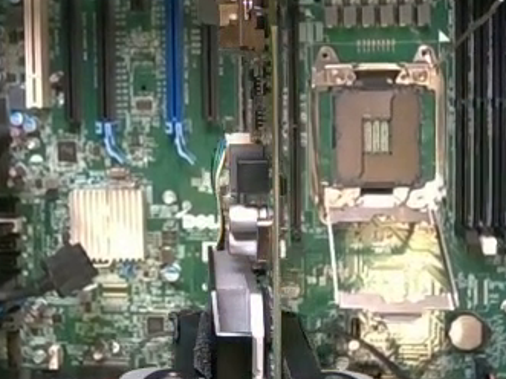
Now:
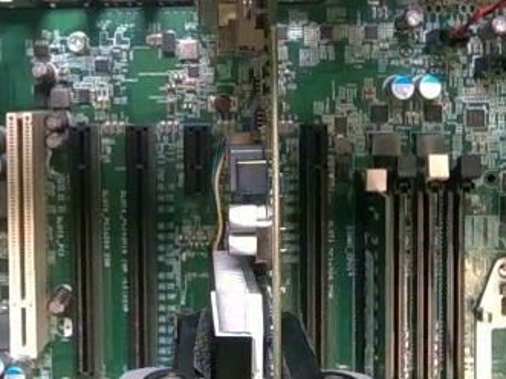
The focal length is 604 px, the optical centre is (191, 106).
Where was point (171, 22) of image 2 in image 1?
out of view
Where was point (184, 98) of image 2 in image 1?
out of view
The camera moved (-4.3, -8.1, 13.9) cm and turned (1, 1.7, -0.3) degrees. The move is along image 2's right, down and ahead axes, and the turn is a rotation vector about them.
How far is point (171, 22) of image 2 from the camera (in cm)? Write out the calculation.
In image 1: out of view, so can't triangulate
Depth by eye ~ 21.8 cm
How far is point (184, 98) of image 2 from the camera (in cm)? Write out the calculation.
In image 1: out of view, so can't triangulate
Depth by eye ~ 21.8 cm
